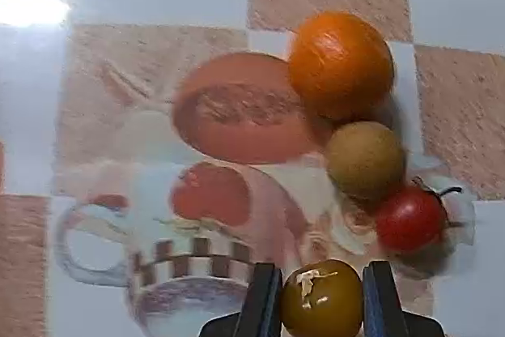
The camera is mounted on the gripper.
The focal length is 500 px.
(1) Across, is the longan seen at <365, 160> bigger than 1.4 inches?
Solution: No
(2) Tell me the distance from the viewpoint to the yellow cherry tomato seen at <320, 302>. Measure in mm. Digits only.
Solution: 116
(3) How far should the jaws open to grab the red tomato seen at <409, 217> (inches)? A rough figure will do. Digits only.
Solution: 1
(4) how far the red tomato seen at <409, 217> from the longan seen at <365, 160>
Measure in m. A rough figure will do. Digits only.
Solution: 0.02
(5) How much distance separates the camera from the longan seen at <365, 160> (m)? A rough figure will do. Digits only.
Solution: 0.15
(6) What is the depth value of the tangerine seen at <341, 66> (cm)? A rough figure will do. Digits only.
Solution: 15
